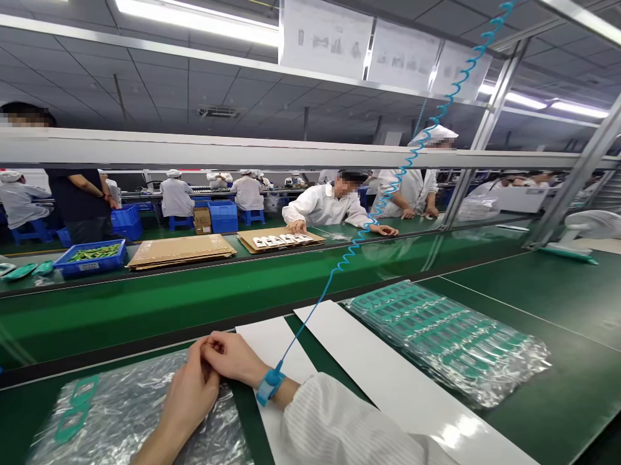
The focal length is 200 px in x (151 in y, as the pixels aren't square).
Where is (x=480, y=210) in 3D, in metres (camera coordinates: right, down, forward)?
(1.333, -0.242, 1.962)

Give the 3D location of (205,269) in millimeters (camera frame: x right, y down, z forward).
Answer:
(-409, 197, 730)

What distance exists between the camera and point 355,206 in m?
1.574

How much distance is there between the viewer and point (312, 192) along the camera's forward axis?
134.8 cm

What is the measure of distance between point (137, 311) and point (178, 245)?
0.468 m

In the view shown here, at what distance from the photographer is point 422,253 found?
7.448 feet

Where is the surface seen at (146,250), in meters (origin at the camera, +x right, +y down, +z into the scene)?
(-0.695, 0.102, 0.737)

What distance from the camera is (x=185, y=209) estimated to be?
3137 mm

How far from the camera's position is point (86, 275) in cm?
55.2

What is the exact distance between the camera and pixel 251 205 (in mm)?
3553

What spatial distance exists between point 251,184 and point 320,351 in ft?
10.997

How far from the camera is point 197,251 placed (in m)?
0.767

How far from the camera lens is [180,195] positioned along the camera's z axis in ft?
9.812

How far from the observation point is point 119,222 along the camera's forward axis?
2.385 meters
